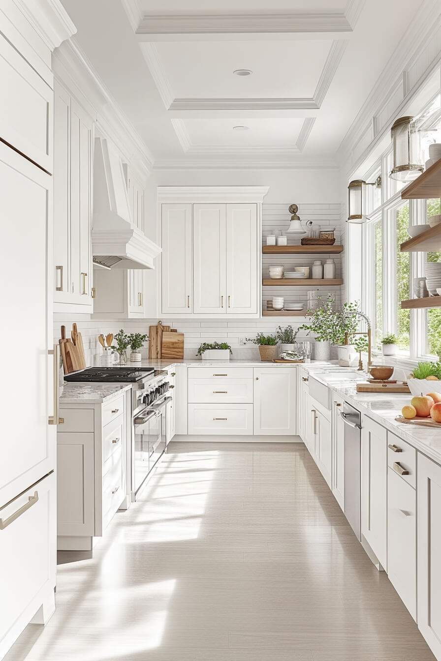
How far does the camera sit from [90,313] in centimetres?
396

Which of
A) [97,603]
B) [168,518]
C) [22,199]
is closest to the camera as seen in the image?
[22,199]

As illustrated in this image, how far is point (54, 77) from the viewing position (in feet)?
10.6

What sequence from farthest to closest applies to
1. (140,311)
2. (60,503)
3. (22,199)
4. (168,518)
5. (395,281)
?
(140,311) → (395,281) → (168,518) → (60,503) → (22,199)

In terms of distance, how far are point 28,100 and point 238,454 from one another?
4.06 metres

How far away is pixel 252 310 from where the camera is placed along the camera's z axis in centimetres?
618

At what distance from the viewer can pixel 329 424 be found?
3938 mm

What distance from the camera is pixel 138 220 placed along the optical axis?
19.1ft

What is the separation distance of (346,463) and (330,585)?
78cm

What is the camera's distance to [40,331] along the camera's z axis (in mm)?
2295

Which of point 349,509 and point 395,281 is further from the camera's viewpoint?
point 395,281

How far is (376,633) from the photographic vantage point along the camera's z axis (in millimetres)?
2287

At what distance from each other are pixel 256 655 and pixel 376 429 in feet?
3.59

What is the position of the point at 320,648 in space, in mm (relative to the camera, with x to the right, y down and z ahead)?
(397, 1271, 2182)

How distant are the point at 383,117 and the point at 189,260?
104 inches

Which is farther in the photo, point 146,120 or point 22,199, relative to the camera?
point 146,120

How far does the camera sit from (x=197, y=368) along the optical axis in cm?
590

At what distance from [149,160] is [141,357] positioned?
88.6 inches

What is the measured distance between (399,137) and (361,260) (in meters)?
3.13

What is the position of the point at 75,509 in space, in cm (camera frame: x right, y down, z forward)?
(-83, 102, 312)

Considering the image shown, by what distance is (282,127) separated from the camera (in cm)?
532

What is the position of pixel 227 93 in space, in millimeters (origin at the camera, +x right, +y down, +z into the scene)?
(55, -1976, 4551)

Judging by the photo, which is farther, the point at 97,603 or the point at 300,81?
the point at 300,81
